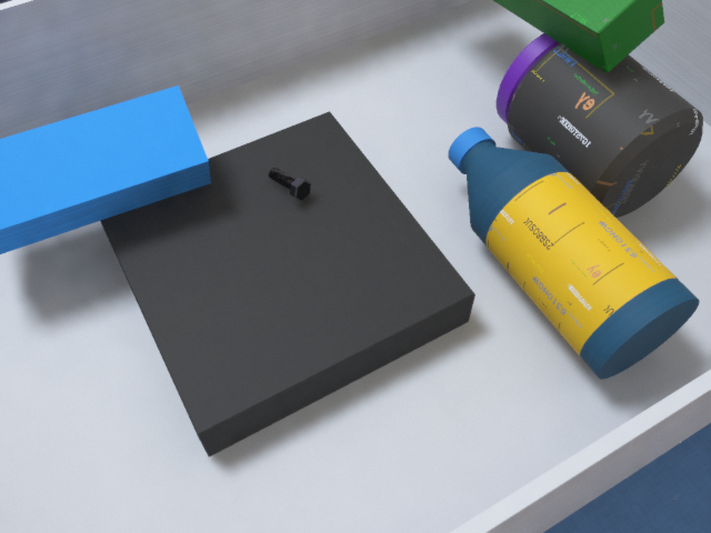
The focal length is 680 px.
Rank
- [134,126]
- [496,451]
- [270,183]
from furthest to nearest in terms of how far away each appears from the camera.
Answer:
[270,183] → [134,126] → [496,451]

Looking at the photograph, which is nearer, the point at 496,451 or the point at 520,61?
the point at 496,451

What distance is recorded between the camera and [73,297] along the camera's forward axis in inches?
17.11

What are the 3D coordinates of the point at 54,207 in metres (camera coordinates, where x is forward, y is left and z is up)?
(0.383, 0.169, 0.033)

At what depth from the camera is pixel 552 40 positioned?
447mm

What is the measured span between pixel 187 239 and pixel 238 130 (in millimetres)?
134

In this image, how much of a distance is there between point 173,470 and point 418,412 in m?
0.138

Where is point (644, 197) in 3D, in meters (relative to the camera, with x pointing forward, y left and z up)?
(0.457, -0.194, 0.046)

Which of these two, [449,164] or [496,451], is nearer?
[496,451]

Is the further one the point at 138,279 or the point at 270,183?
the point at 270,183

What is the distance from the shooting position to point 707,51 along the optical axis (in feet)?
1.626

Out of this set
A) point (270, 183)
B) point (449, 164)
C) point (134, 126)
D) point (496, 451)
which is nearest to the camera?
point (496, 451)

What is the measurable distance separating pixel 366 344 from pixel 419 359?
0.047m

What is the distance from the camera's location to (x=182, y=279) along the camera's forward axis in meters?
0.402

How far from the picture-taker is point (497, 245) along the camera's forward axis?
41.2cm

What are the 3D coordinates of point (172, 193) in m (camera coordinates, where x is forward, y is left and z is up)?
(0.435, 0.116, 0.046)

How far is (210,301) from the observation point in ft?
1.291

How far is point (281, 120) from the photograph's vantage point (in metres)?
0.526

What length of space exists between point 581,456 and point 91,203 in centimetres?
29.5

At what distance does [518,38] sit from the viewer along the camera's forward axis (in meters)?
0.582

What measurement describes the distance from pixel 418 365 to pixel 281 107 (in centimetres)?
24.4

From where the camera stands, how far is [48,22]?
0.435 m

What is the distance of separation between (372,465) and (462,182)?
0.216m
